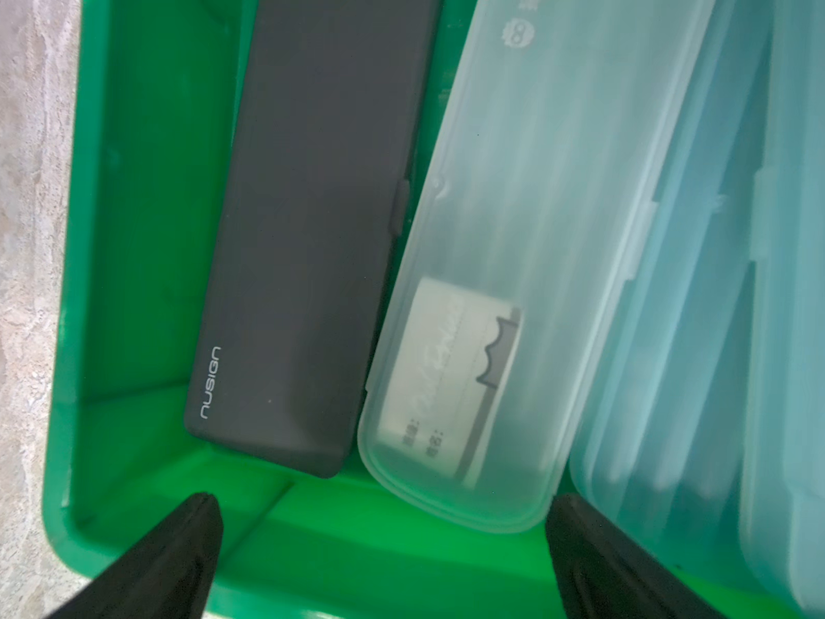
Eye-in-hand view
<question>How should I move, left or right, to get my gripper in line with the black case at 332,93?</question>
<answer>left</answer>
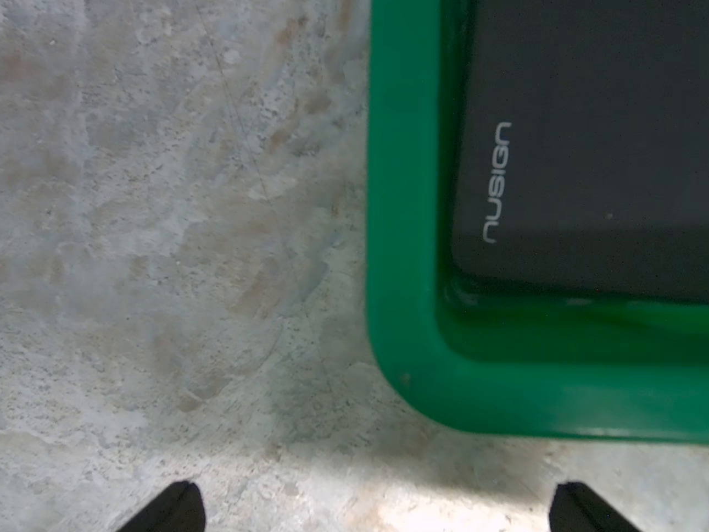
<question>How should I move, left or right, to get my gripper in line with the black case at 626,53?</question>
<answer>right</answer>
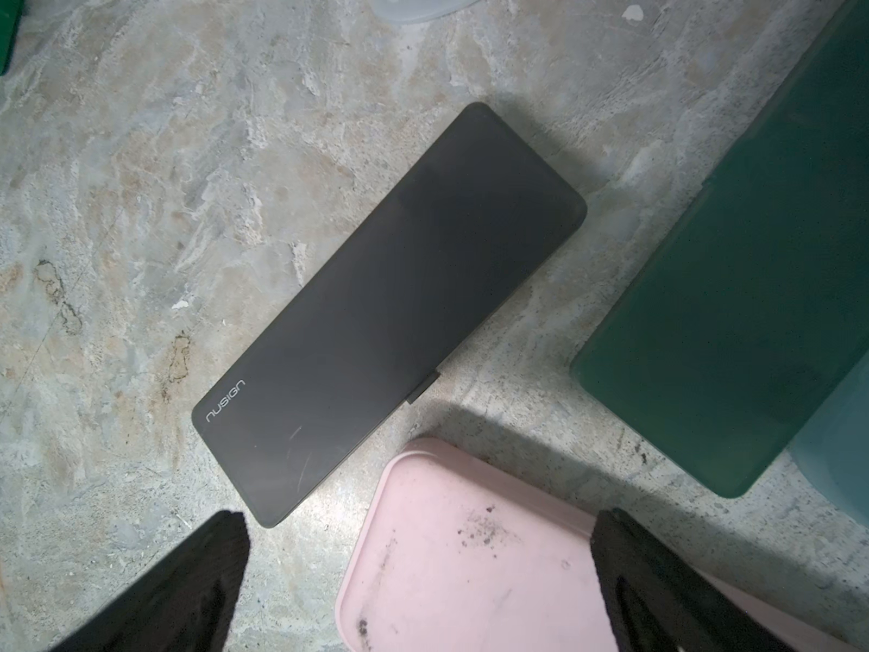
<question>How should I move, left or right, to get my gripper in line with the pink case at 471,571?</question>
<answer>right</answer>
